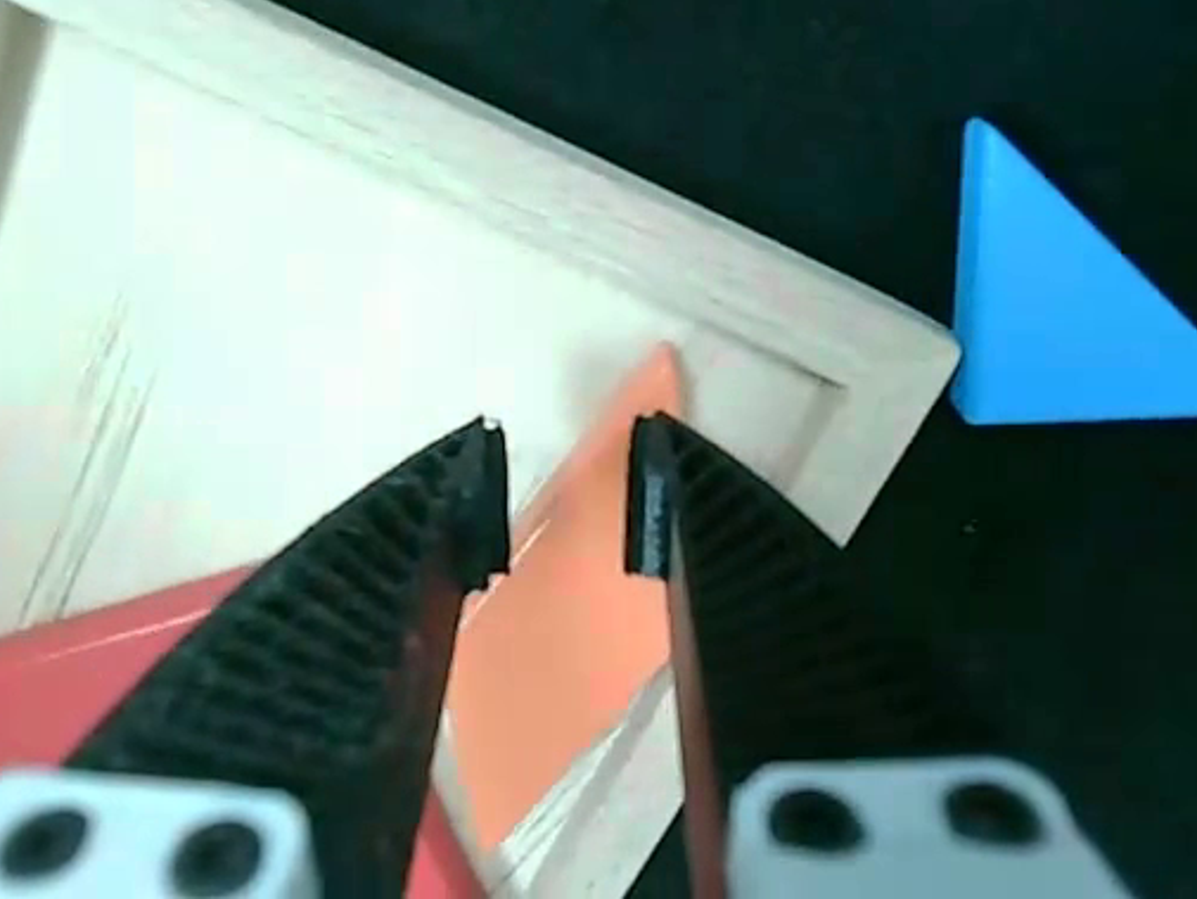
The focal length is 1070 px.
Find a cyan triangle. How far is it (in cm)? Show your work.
Pixel: (1067, 330)
Edge pixels: (967, 420), (1126, 261)
Size in pixels = sqrt((1126 - 967)^2 + (420 - 261)^2) = 225 px
Actual size: about 2.4 cm
Distance from the camera = focal length * actual size / size in pixels = 1070 * 2.4 / 225 = 11.4 cm
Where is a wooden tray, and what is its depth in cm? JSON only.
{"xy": [188, 259], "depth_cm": 13.0}
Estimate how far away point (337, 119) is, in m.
0.122
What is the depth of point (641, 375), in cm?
12.9
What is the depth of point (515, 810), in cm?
15.0
